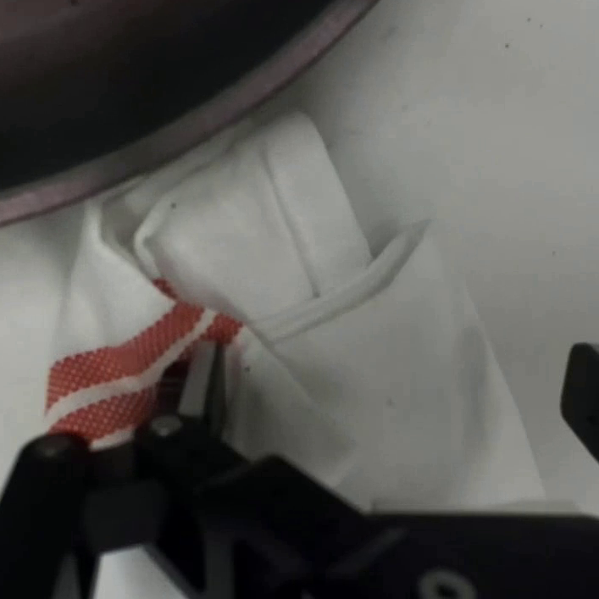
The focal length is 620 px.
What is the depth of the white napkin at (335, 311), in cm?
18.0
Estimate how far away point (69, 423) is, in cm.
14.7
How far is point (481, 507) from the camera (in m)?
0.191
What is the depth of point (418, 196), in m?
0.193
